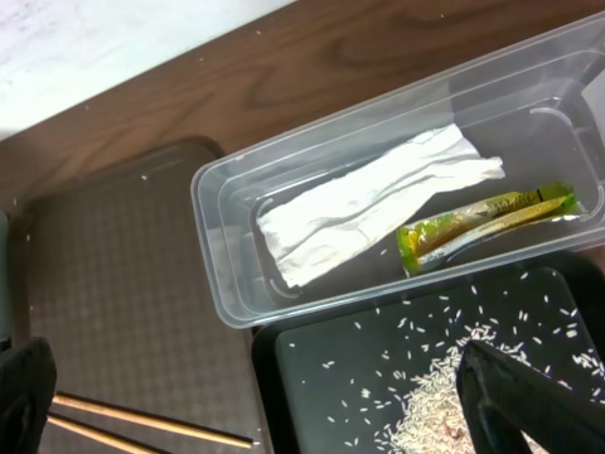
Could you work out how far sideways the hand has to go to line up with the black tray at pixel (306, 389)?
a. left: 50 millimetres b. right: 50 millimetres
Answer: b
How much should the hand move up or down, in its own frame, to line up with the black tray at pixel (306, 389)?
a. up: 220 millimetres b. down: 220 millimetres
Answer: b
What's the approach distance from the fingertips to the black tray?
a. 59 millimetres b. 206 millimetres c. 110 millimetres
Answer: b
